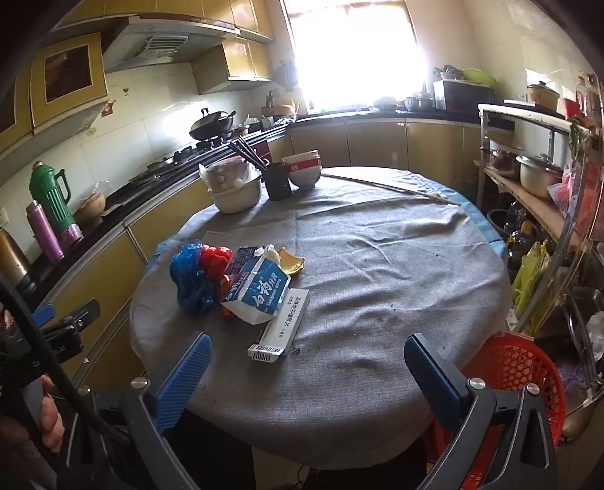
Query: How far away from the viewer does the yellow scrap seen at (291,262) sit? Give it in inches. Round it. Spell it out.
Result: Sixteen inches
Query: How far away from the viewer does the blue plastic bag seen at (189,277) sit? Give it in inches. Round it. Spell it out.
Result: Thirteen inches
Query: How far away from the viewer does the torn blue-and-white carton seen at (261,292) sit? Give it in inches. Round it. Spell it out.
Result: Twelve inches
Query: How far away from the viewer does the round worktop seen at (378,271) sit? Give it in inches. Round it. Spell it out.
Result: Fourteen inches
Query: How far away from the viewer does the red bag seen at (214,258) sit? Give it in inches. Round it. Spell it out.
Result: Thirteen inches
